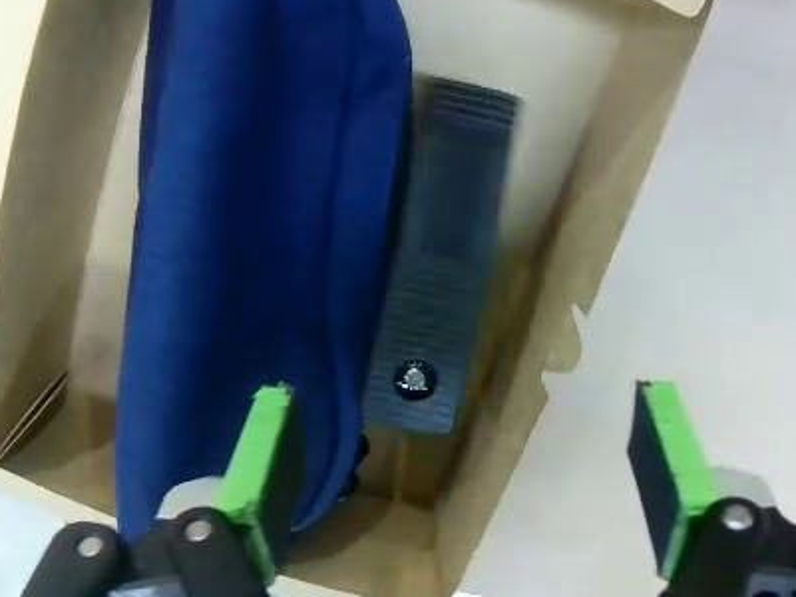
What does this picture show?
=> A gripper with two green-edged fingers is above a cardboard box holding a blue cloth item and a dark, ridged, strip-shaped object.
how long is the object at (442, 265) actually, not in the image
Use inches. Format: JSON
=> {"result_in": 5.1}
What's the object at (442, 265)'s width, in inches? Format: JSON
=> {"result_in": 1.4}
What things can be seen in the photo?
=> Cardboard box, blue fabric, dark ridged strip, gripper fingers, white surface
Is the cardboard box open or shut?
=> Open
